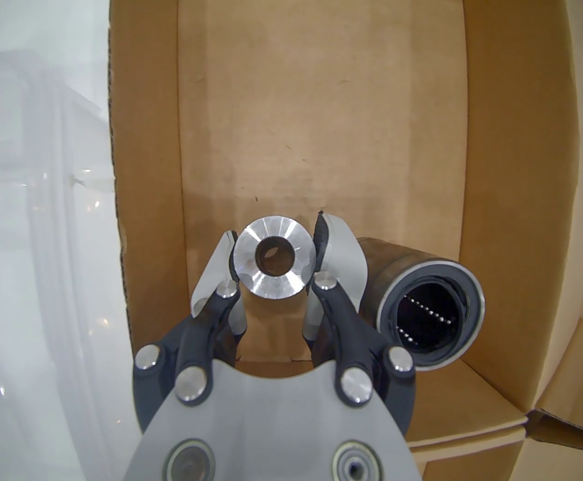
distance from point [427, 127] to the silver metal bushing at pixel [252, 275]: 6.1 inches
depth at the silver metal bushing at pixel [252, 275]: 4.1 inches
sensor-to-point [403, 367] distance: 2.6 inches
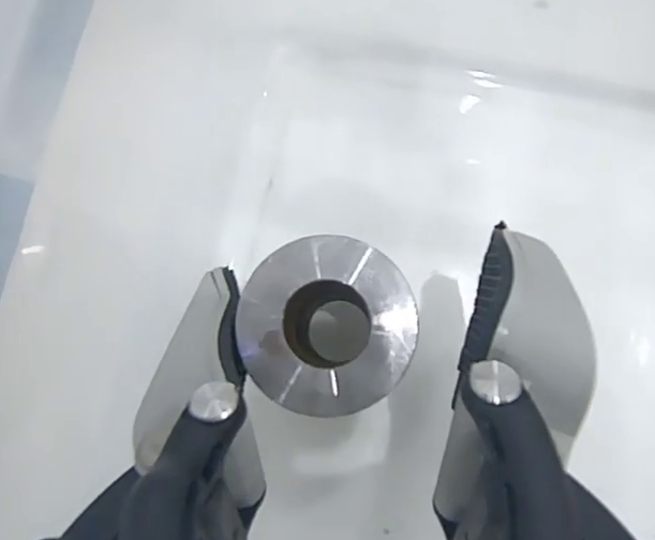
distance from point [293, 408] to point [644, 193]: 5.1 inches
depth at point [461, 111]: 6.4 inches
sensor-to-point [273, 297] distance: 4.2 inches
